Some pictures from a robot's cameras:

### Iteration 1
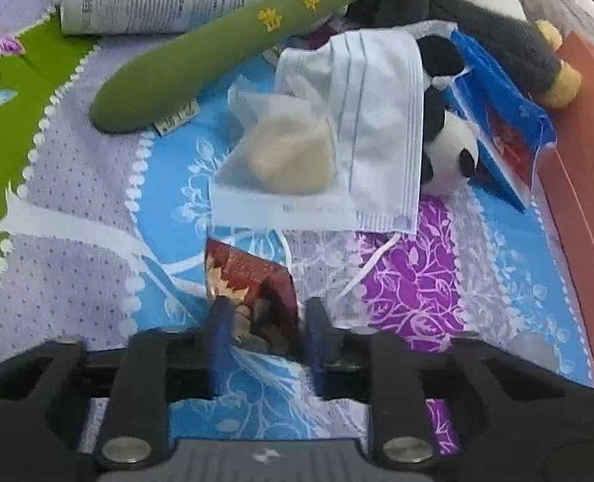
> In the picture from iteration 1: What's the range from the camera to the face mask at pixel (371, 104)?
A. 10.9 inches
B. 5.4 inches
A. 10.9 inches

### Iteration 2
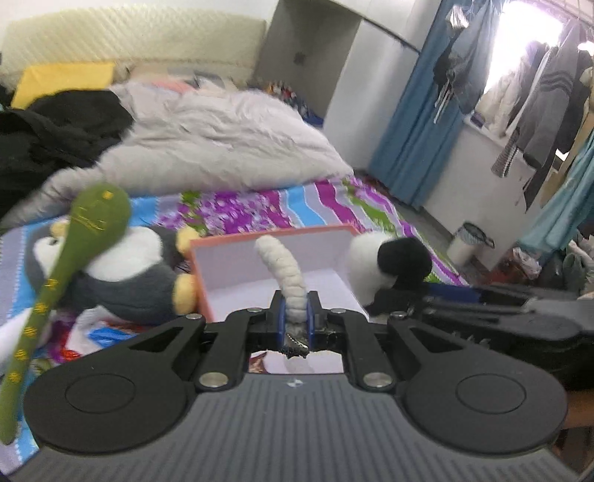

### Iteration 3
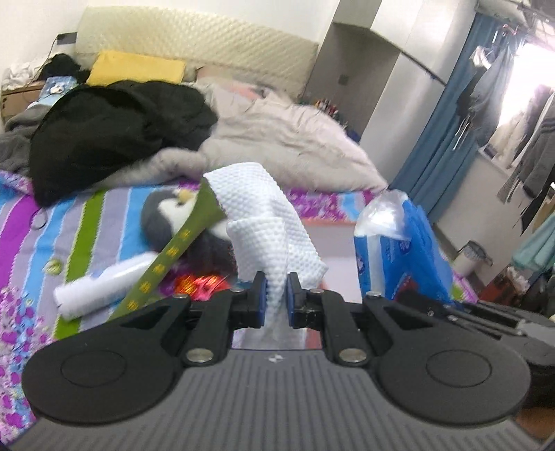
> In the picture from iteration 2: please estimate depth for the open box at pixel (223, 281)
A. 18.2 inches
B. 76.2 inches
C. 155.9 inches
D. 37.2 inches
A. 18.2 inches

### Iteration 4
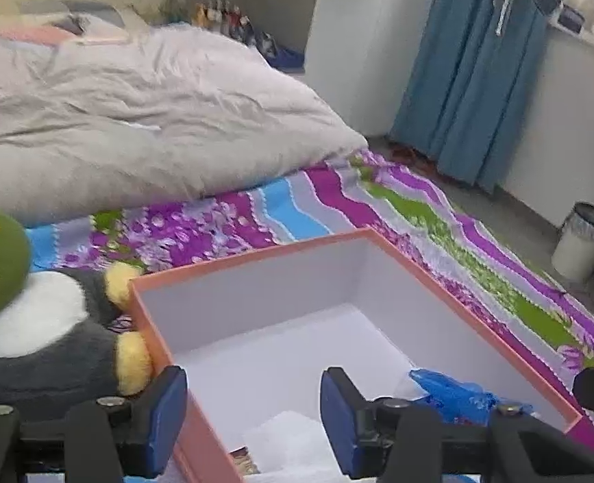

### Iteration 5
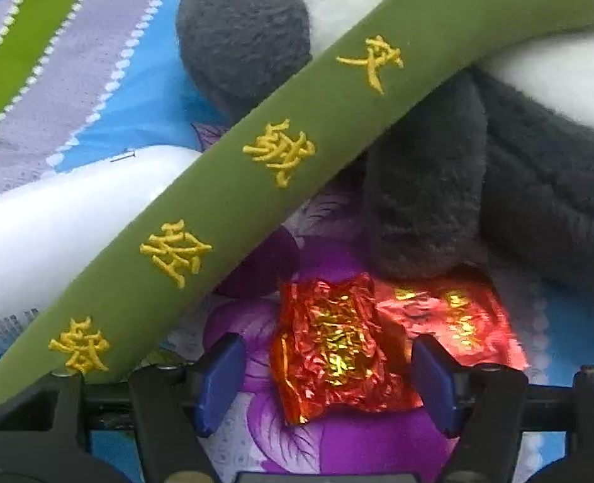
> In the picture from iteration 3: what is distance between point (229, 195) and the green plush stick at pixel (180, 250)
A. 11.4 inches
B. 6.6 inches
A. 11.4 inches

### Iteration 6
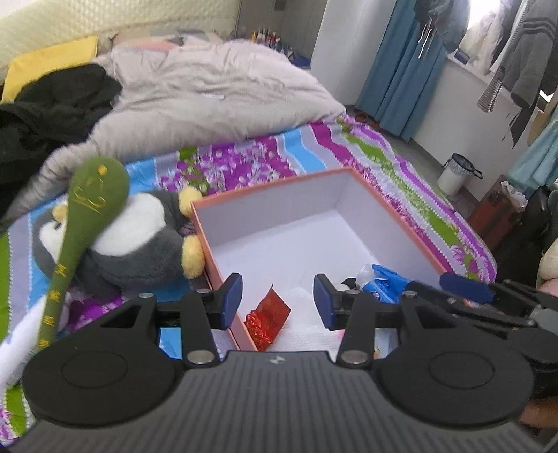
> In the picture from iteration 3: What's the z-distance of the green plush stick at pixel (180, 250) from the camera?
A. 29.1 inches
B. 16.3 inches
B. 16.3 inches
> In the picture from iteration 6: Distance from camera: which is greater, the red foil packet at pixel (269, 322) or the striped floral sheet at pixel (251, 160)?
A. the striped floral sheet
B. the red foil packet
A. the striped floral sheet
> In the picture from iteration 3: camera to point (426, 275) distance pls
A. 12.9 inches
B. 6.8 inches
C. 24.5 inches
B. 6.8 inches
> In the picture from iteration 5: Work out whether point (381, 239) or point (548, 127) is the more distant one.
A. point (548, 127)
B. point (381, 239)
B. point (381, 239)
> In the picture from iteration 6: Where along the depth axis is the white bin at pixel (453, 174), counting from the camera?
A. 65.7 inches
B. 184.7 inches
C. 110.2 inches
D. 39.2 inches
A. 65.7 inches
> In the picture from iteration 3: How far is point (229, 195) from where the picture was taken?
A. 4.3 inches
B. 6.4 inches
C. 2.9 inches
B. 6.4 inches
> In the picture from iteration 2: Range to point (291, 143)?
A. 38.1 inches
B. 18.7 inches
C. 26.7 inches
A. 38.1 inches
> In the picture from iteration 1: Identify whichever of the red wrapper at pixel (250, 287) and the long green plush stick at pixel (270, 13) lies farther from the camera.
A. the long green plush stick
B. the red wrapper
A. the long green plush stick
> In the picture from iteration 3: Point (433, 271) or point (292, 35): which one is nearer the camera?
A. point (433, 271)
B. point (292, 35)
A. point (433, 271)
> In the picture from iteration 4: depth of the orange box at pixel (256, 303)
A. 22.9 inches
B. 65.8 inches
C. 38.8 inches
A. 22.9 inches
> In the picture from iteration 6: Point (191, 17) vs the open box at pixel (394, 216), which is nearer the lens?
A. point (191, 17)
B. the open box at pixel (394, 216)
B. the open box at pixel (394, 216)
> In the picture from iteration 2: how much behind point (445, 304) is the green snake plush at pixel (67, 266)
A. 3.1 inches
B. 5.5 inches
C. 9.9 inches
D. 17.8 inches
B. 5.5 inches
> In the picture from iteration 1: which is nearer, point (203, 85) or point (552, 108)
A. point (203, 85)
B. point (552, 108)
A. point (203, 85)
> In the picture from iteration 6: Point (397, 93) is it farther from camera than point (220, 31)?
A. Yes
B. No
A. Yes
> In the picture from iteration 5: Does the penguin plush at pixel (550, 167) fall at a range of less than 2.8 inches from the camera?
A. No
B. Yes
A. No
